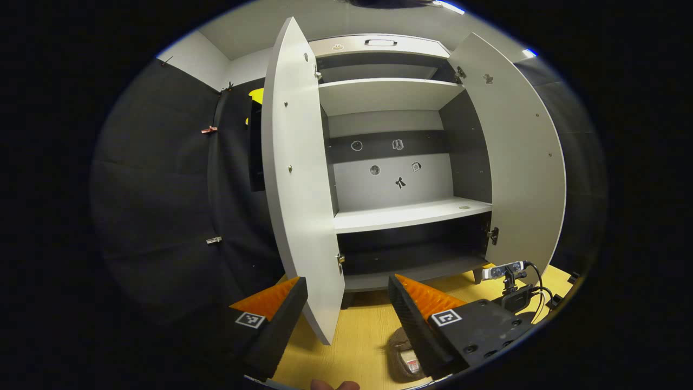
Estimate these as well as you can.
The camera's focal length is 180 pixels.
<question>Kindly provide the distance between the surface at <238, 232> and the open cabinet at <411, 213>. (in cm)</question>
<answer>about 90cm</answer>
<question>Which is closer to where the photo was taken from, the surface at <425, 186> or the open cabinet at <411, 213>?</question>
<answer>the open cabinet at <411, 213></answer>
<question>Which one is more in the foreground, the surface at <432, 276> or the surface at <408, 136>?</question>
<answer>the surface at <432, 276></answer>
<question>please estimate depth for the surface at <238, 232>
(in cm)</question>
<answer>about 84cm</answer>
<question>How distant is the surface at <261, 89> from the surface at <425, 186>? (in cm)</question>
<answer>about 117cm</answer>
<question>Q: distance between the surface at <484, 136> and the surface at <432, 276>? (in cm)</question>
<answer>about 49cm</answer>
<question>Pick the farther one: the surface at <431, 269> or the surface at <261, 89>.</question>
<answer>the surface at <261, 89></answer>
